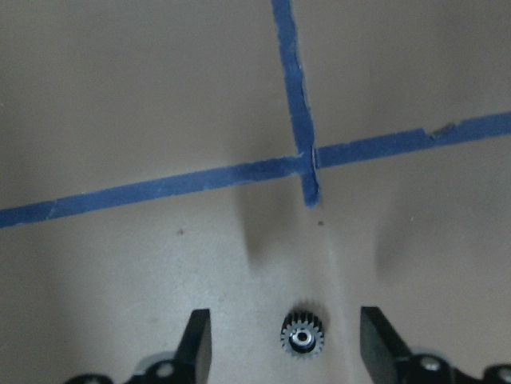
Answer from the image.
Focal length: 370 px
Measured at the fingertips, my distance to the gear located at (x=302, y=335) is four centimetres.
